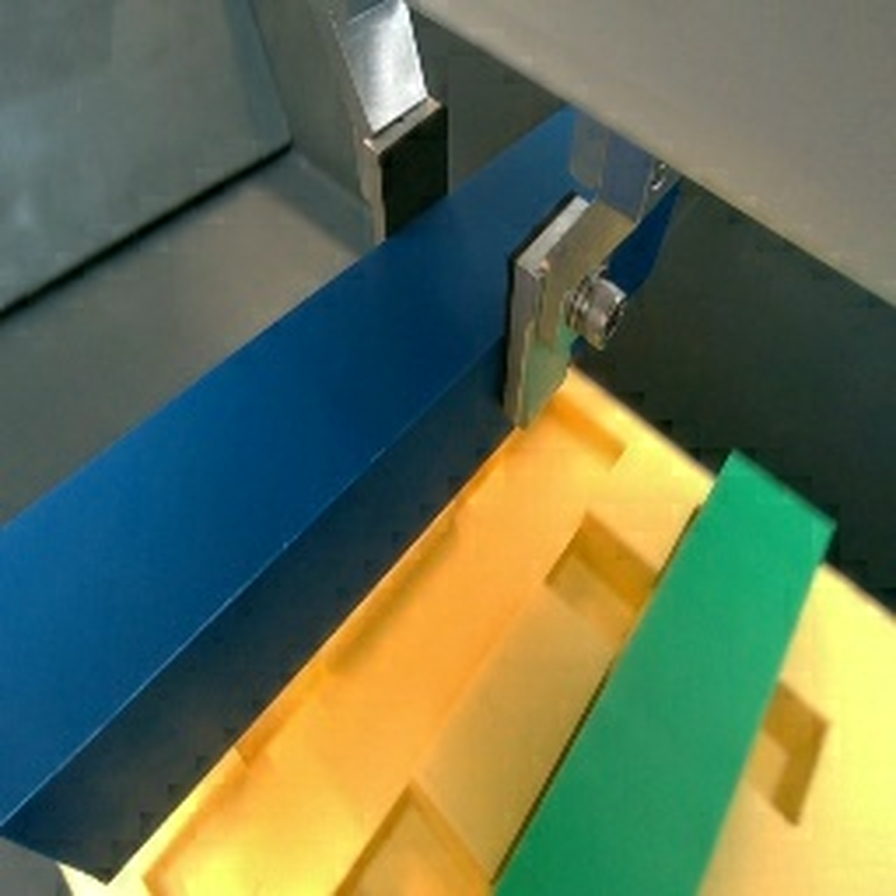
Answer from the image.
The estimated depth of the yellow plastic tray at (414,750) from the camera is 18 centimeters.
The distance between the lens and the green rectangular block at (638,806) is 14 centimeters.
